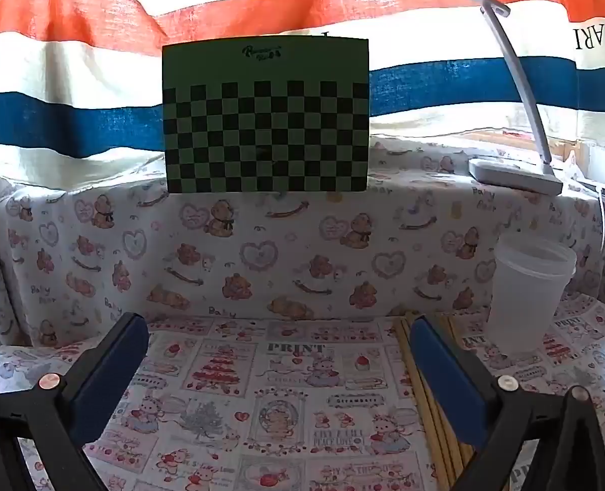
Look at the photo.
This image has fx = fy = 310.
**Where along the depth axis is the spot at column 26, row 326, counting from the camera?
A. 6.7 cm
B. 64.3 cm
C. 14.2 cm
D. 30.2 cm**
D. 30.2 cm

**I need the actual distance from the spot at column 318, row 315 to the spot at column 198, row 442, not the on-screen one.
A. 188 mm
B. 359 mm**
A. 188 mm

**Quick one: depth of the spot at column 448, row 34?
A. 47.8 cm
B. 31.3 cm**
B. 31.3 cm

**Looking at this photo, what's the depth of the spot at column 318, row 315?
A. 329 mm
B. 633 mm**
A. 329 mm

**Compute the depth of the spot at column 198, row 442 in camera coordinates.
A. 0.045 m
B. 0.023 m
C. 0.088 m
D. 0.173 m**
D. 0.173 m

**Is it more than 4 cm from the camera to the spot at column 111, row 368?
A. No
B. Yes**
B. Yes

